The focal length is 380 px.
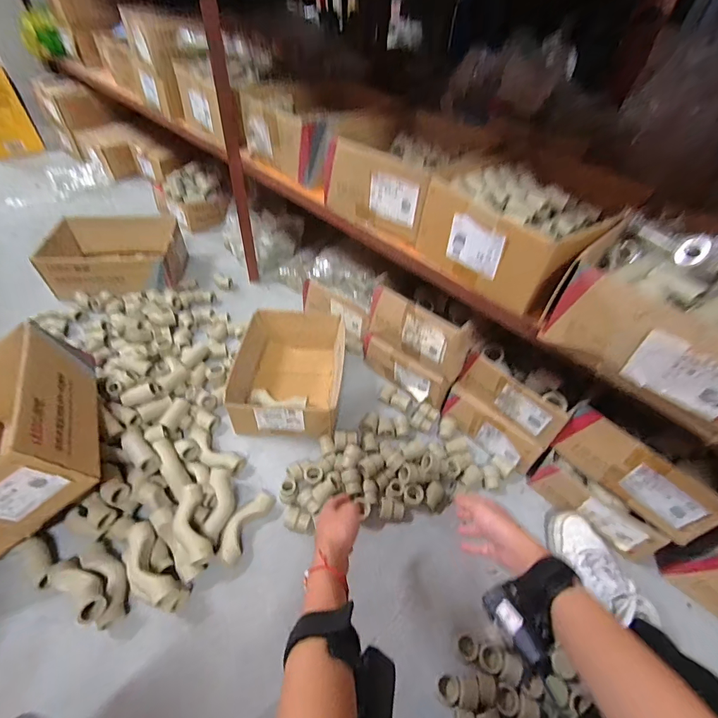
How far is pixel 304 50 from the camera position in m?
0.869

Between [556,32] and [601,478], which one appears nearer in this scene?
[601,478]

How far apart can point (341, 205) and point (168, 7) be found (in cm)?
115.6

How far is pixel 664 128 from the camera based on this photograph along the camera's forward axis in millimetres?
781

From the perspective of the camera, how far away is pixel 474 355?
68.6cm

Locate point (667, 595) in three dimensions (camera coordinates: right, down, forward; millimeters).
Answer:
(488, 375, 597)

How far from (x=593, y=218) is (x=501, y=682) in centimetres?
67.7

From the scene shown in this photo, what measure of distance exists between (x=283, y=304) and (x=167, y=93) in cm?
58.2

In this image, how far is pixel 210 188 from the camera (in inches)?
46.80

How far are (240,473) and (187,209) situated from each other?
2.941 feet

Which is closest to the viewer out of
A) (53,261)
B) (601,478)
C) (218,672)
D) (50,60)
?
(218,672)

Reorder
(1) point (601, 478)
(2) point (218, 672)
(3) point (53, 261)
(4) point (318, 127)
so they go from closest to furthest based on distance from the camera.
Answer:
(2) point (218, 672) → (1) point (601, 478) → (4) point (318, 127) → (3) point (53, 261)

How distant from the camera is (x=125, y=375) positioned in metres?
0.744

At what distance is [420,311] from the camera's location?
0.682m

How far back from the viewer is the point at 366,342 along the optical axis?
86.7cm

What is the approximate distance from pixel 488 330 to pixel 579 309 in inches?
11.73

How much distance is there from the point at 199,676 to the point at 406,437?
0.479 metres

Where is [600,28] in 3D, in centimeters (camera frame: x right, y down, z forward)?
(58.9, -80.7, 92.0)

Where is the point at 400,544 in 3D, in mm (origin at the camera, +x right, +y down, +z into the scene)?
(70, 315, 639)

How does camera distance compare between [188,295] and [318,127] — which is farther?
[188,295]

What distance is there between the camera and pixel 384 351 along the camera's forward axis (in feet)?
2.657

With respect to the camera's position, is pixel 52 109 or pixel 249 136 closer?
pixel 249 136

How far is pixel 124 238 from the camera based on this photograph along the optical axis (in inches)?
45.95
